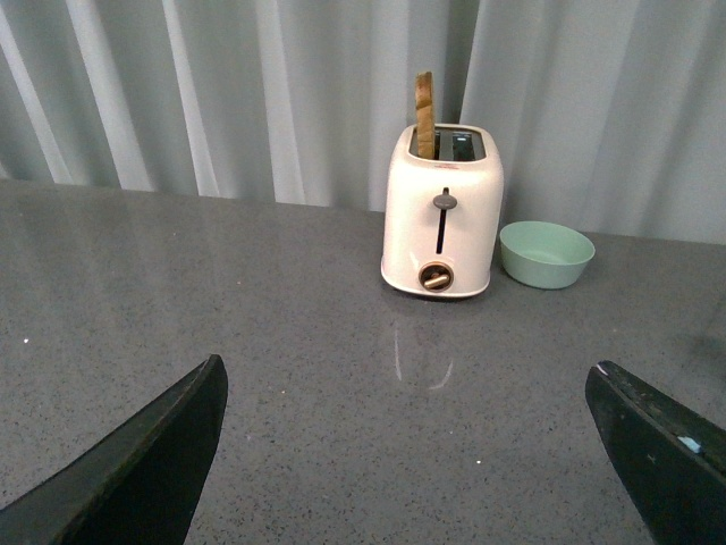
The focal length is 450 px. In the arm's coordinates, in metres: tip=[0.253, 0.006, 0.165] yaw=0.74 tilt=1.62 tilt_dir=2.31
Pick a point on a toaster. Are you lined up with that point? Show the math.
Toaster: at (445, 198)
Going straight down, the gripper lands: below the picture
Error right in the picture: about 0.078 m
Error up in the picture: about 0.362 m
Picture right, in the arm's axes = (cos(yaw), sin(yaw)) = (cos(0.74), sin(0.74)) = (0.738, 0.674)
Picture up, in the arm's axes = (-sin(yaw), cos(yaw)) = (-0.674, 0.738)
Move = error right * picture right + error up * picture up = 0.078 * (0.738, 0.674) + 0.362 * (-0.674, 0.738) = (-0.186, 0.320) m
Target = tip + move = (0.253, 0.006) + (-0.186, 0.320) = (0.067, 0.326) m
Distance to move = sqrt((-0.186)^2 + 0.320^2) = 0.370 m
Lined up (within 0.02 m)? 0.370 >= 0.02, so no
